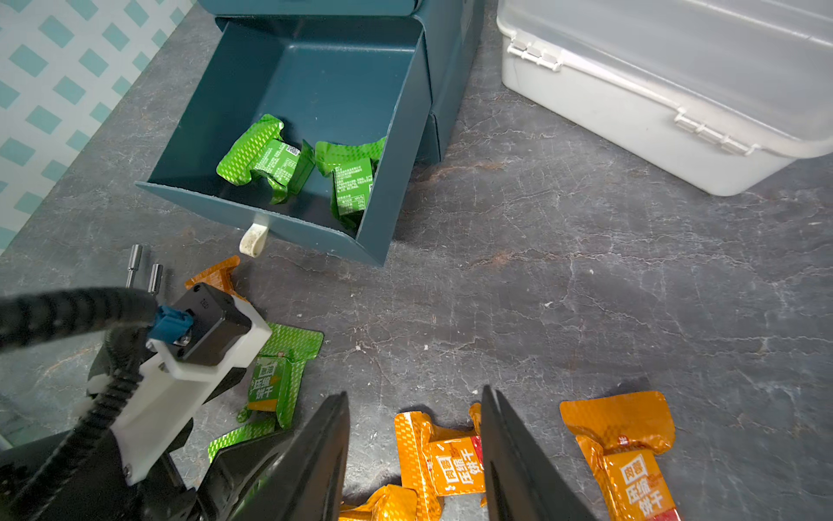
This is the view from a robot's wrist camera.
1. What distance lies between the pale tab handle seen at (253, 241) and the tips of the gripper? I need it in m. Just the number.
0.173
